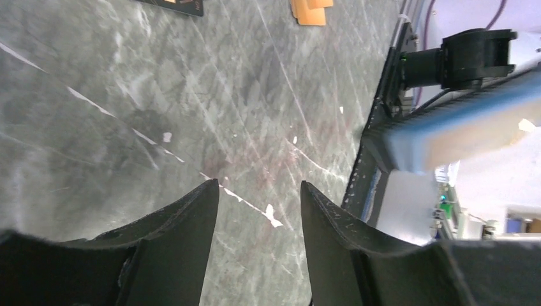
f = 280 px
if the hand moves 10 centimeters straight ahead, does it still fall short of the orange-tan card marked VIP at [311, 17]
Yes.
In order to align with the orange-tan card marked VIP at [311, 17], should the arm translate left or right?
right
